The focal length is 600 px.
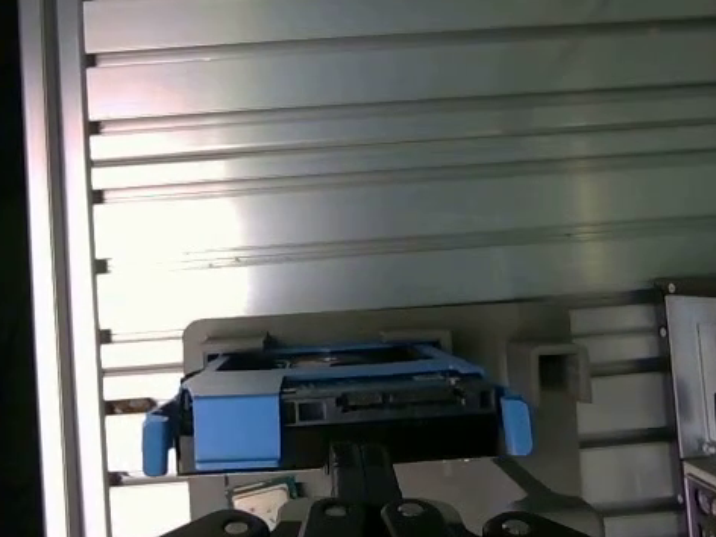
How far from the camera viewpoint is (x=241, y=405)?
0.179m

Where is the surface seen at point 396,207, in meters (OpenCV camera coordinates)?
(0.022, -0.035, 0.345)

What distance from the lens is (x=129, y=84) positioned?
332mm

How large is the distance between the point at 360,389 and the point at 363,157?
0.593ft

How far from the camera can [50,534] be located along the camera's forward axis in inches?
12.76

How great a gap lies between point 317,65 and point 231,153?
0.234ft

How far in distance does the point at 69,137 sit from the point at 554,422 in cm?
31.8

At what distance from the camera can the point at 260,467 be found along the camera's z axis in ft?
0.593

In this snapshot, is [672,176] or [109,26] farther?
[672,176]

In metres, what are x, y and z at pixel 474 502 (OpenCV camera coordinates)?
(0.062, 0.127, 0.335)

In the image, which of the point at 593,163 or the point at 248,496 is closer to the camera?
the point at 248,496

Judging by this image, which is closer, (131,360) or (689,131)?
(131,360)

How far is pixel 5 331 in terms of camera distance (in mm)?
1067

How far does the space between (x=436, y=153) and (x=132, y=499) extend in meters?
0.259

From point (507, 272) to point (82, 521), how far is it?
27.7 centimetres

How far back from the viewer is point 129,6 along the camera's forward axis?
332mm

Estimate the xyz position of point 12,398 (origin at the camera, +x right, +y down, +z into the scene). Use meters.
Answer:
(-0.633, 0.238, 1.066)

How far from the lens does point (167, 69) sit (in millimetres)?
334

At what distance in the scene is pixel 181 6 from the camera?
33.4 centimetres

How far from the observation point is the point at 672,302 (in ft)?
1.144

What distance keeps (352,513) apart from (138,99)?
0.290 metres
